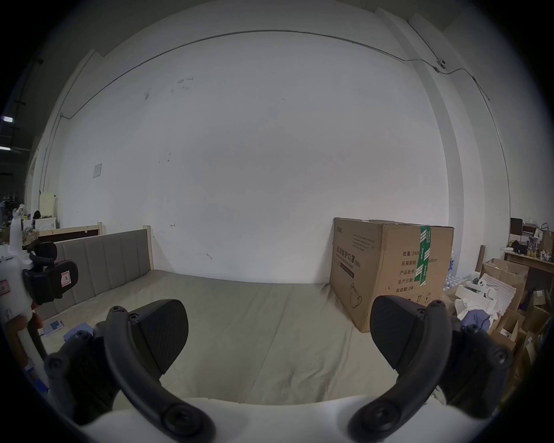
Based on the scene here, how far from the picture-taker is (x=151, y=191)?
1151mm

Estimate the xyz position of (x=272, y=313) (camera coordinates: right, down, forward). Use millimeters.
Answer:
(-20, 471, 763)

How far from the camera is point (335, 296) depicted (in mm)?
948

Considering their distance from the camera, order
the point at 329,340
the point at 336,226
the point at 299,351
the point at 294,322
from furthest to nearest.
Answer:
the point at 336,226 → the point at 294,322 → the point at 329,340 → the point at 299,351

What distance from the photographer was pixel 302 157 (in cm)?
113.2

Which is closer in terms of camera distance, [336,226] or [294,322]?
[294,322]

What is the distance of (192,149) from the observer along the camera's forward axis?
3.717 feet

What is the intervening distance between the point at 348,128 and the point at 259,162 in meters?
0.779

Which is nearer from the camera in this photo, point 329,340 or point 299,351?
point 299,351

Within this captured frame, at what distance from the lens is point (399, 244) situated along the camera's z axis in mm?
538

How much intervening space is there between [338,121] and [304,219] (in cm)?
84.1

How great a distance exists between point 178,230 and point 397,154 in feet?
6.429

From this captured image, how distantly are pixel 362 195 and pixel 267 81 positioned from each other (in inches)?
49.74

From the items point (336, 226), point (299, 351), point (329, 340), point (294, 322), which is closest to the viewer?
point (299, 351)

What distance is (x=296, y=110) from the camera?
1.108 m

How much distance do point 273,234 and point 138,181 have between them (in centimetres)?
133.9

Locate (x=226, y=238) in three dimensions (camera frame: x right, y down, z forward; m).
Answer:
(-0.366, 0.121, 1.169)

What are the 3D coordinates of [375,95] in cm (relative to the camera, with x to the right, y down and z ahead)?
(94.4, -120.9, 107.1)

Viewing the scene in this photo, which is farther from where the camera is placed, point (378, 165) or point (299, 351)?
point (378, 165)

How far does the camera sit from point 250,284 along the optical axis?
1.104 metres

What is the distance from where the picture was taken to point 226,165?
1.140m

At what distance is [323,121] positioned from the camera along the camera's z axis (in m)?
1.110

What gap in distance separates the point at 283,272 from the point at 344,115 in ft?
4.431
